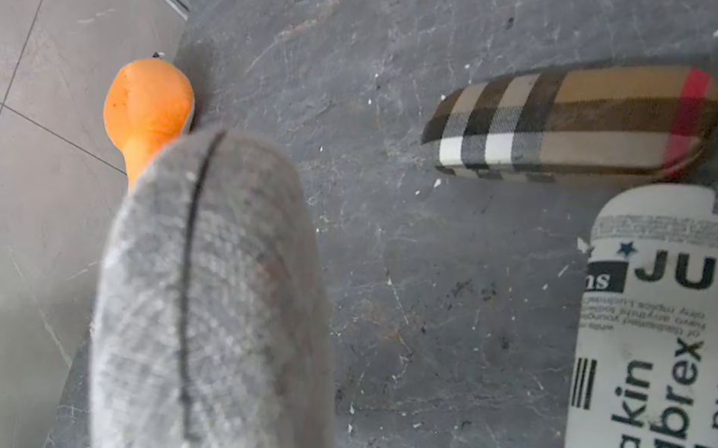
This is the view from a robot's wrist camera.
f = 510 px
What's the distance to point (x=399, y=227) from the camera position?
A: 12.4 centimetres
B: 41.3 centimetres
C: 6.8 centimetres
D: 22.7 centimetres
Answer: B
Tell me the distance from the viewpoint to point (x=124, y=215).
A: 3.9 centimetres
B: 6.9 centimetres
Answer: B
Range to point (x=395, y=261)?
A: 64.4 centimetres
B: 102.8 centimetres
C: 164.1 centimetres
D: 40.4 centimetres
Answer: D
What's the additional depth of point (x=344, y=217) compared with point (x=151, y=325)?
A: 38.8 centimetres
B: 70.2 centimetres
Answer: A
